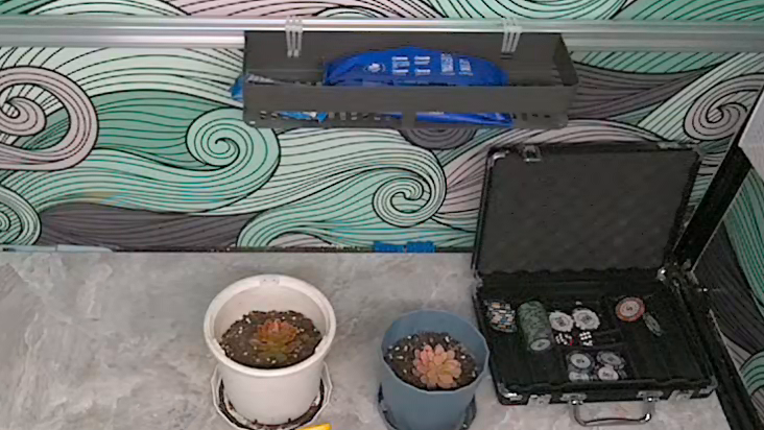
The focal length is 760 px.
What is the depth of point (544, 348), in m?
1.081
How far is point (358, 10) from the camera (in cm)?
95.5
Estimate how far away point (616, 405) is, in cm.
105.1
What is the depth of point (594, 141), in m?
1.114
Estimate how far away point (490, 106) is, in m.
0.911
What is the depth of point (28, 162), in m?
1.140
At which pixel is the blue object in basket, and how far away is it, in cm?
(398, 67), 94.0 cm
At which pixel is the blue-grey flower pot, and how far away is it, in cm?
(423, 415), 98.2 cm
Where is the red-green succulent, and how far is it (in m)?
(271, 339), 0.980 m
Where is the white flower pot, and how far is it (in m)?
(270, 338), 0.980 m
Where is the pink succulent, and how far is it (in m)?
(428, 359), 0.964 m
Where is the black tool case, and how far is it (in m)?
(574, 290), 1.138 m
